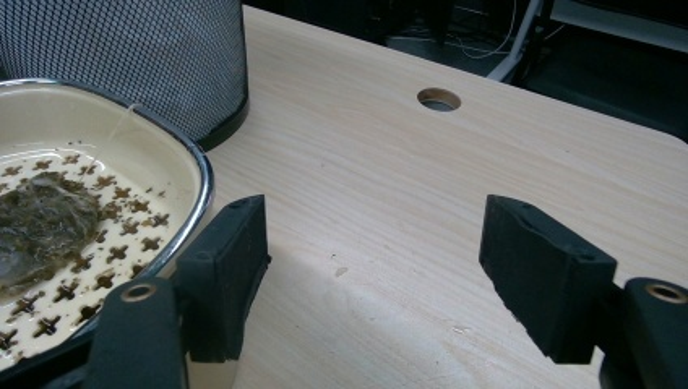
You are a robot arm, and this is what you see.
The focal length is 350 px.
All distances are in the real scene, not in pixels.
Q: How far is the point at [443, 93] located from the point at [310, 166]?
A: ~20 cm
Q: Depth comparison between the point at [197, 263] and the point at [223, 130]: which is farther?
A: the point at [223, 130]
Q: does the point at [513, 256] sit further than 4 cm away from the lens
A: yes
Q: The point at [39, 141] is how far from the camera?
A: ~16 cm
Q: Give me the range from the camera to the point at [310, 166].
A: ~31 cm
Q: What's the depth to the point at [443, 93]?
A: ~42 cm
